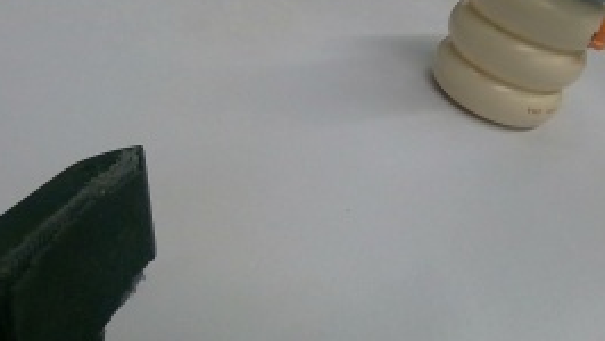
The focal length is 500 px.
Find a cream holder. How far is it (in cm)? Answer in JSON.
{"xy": [510, 57], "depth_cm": 32.8}
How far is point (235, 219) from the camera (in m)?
0.22
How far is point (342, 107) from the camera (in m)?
0.32
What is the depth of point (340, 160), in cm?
27.5
